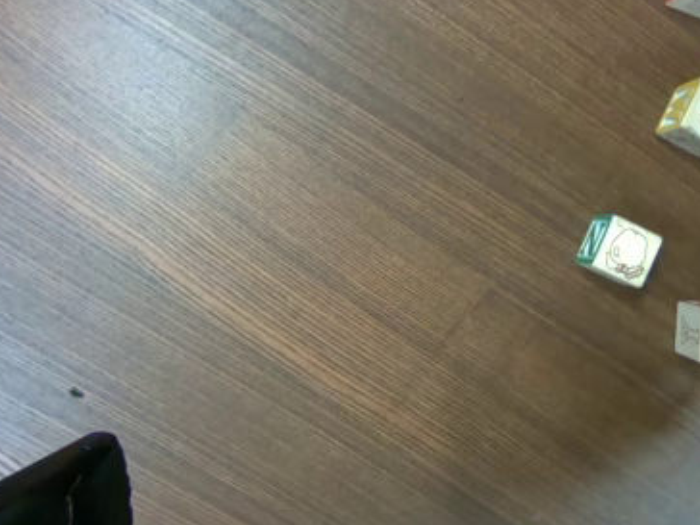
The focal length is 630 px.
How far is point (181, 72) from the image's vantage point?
34.2 cm

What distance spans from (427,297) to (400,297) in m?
0.015

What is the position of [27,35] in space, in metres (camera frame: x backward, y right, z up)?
(-0.343, -0.165, 0.118)

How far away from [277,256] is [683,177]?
23.6cm

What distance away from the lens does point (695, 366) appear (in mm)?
344

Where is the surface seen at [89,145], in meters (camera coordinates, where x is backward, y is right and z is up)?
(-0.345, -0.135, 0.062)

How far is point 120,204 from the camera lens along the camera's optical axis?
34.6cm

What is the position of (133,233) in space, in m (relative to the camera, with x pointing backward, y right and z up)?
(-0.347, -0.112, 0.016)

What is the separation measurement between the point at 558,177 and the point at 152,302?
0.232 metres

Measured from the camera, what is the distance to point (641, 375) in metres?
0.345

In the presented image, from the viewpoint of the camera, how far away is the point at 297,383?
0.350 metres

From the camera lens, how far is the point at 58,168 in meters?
0.346

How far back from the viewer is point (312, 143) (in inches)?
13.48

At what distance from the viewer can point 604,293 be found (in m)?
0.343

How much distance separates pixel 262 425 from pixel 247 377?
0.028 meters

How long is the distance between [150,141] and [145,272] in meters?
0.069

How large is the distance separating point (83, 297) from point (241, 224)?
0.090 m

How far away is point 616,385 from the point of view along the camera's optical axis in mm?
346
